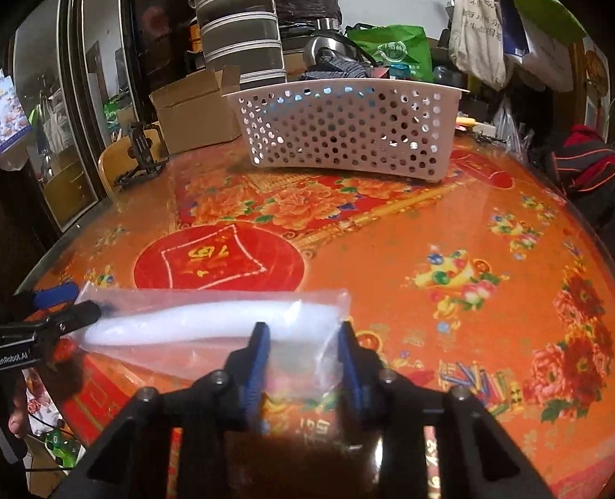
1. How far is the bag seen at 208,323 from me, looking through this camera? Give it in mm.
133 mm
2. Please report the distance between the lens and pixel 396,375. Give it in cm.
7.5 cm
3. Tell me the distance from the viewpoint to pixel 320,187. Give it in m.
0.282 m
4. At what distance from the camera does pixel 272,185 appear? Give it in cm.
30.1 cm
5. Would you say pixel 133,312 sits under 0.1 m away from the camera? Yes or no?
No
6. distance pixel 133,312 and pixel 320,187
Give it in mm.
231 mm
